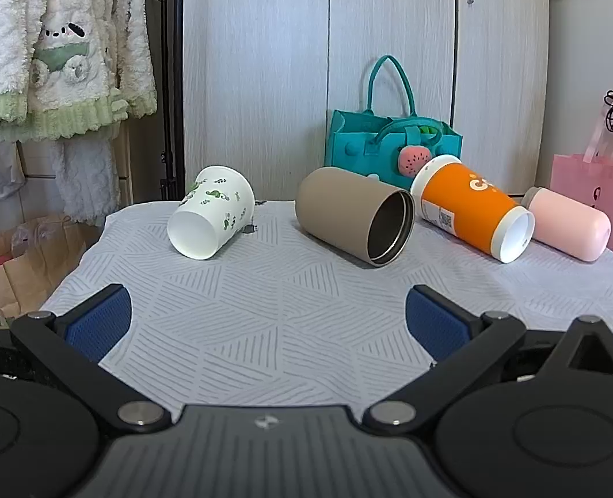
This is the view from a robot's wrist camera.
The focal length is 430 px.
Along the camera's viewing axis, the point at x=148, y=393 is 232 millimeters out.
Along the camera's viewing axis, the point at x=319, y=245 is 437 millimeters out.
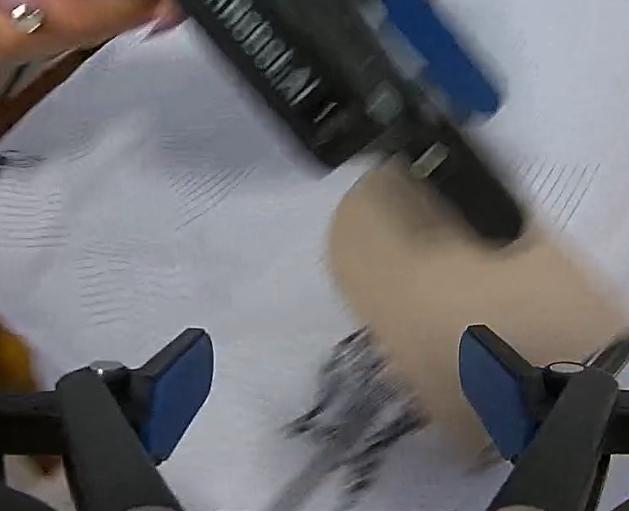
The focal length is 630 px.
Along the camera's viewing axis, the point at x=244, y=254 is 296 millimeters out.
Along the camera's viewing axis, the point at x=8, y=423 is 85 millimeters out.
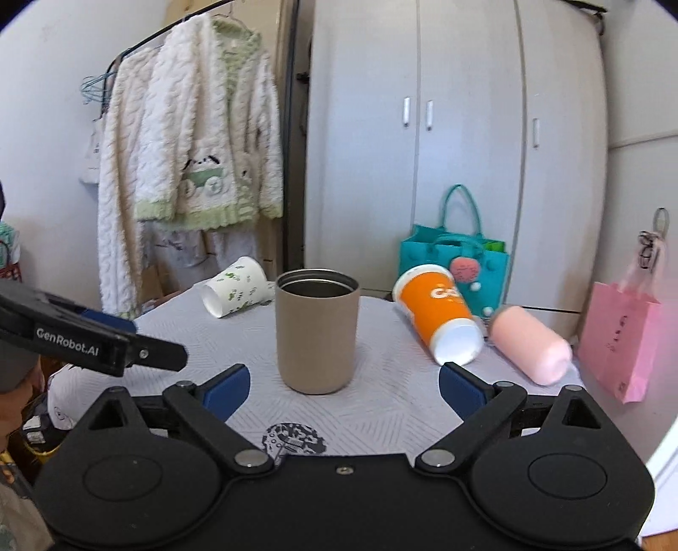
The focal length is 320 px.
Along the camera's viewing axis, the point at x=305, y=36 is 1106 millimeters out.
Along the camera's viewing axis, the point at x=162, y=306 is 445 millimeters out.
